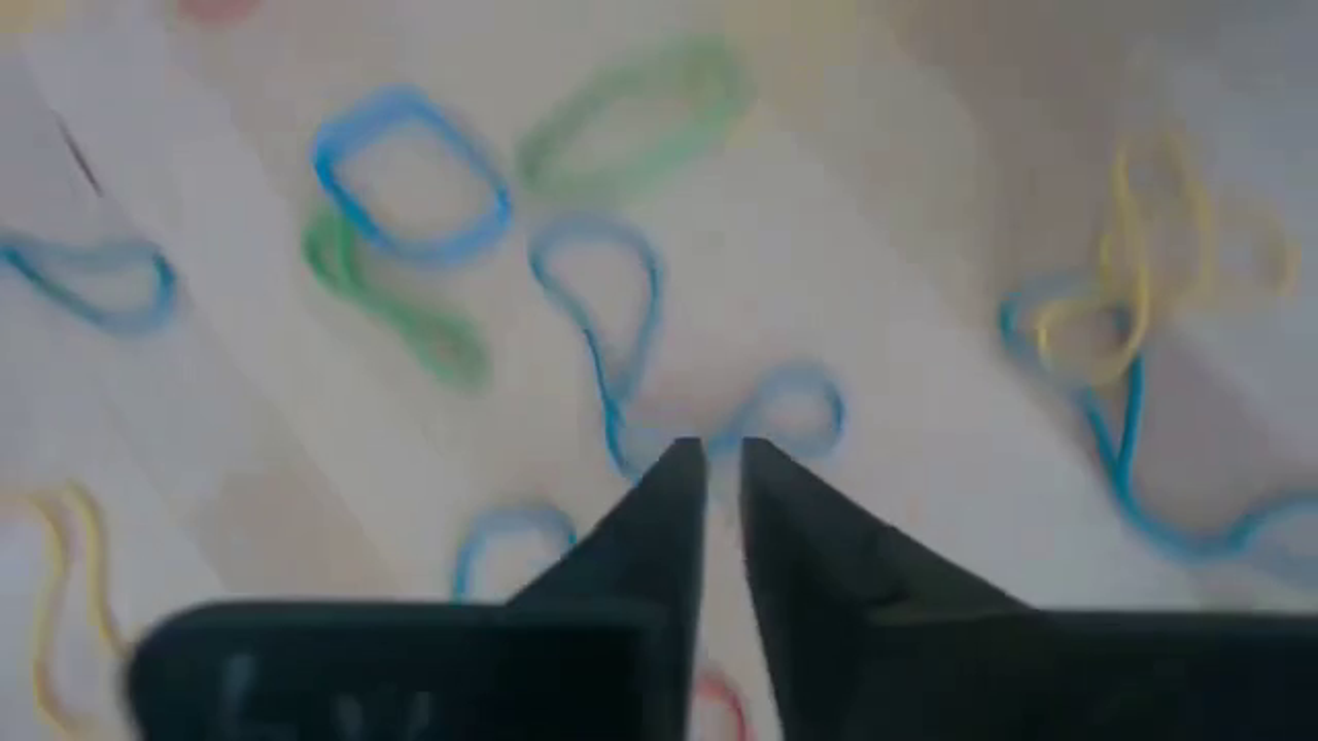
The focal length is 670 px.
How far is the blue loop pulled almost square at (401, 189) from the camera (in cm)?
22.6
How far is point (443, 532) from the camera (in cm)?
21.2
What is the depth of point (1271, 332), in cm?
19.8
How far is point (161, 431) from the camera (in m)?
0.22
